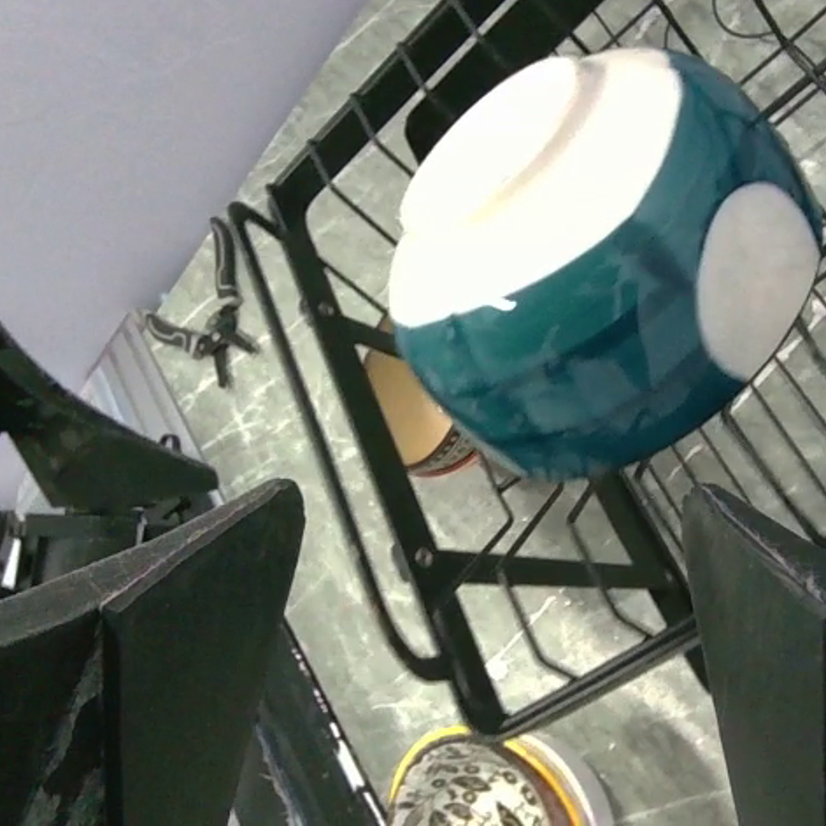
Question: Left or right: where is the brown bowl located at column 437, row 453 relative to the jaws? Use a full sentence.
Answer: In the photo, the brown bowl located at column 437, row 453 is found to the left of the gripper.

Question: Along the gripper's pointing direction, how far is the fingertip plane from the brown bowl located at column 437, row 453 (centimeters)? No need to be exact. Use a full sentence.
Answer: Projected onto the approach axis, the distance from the fingertips to the brown bowl located at column 437, row 453 comes to 17 cm.

